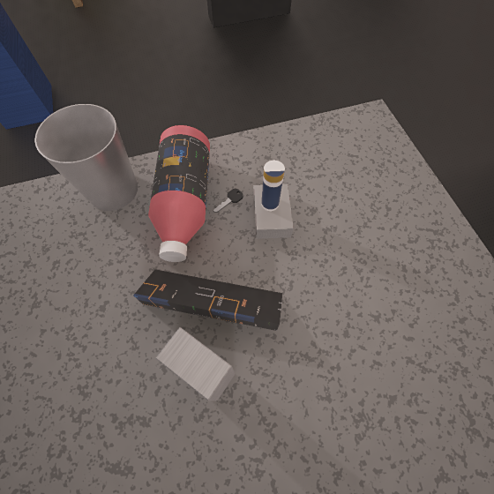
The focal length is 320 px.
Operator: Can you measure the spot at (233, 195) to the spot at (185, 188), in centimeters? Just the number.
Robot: 8.5
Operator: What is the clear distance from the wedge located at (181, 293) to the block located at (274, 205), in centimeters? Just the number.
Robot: 6.5
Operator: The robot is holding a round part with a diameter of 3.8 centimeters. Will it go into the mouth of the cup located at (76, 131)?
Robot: Yep
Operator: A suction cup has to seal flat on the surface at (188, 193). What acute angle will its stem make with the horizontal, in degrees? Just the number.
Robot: 59
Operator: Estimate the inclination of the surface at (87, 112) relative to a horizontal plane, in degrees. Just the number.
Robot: 85
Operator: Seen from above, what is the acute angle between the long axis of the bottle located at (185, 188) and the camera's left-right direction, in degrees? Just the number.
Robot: 90
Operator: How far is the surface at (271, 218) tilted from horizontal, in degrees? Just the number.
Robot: 0
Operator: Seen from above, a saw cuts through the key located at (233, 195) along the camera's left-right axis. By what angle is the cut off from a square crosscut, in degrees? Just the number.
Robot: 48
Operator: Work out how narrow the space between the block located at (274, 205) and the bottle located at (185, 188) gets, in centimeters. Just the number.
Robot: 5.9
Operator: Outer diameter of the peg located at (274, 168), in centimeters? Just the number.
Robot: 2.2
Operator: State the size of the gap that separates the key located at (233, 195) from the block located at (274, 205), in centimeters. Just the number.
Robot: 1.4
